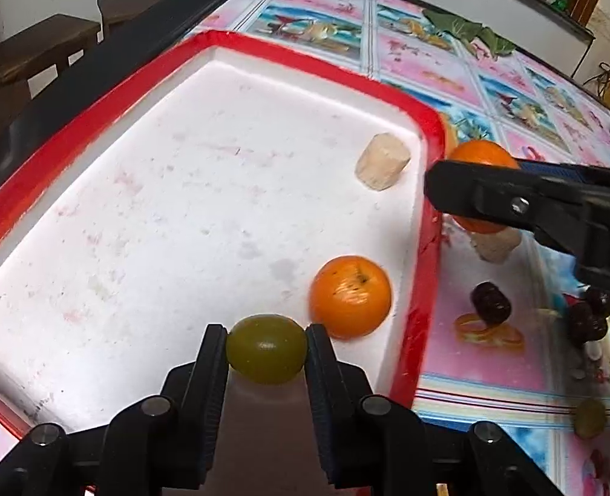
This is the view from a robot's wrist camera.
What's the depth to the spot at pixel (20, 247)? Use a full sentence.
Answer:
The spot at pixel (20, 247) has a depth from the camera of 15.2 centimetres.
What's the depth to the spot at pixel (547, 202)? Use a full sentence.
Answer:
The spot at pixel (547, 202) has a depth from the camera of 8.8 centimetres.
What's the depth to the spot at pixel (482, 7)? Use a full sentence.
Answer:
The spot at pixel (482, 7) has a depth from the camera of 107.2 centimetres.
What's the depth to the spot at pixel (402, 1)? Use a full sentence.
Answer:
The spot at pixel (402, 1) has a depth from the camera of 55.9 centimetres.
What's the depth to the spot at pixel (306, 231)? Use a full sentence.
Answer:
The spot at pixel (306, 231) has a depth from the camera of 20.0 centimetres.
What's the depth to the spot at pixel (486, 78)? Use a full sentence.
Answer:
The spot at pixel (486, 78) has a depth from the camera of 43.0 centimetres.
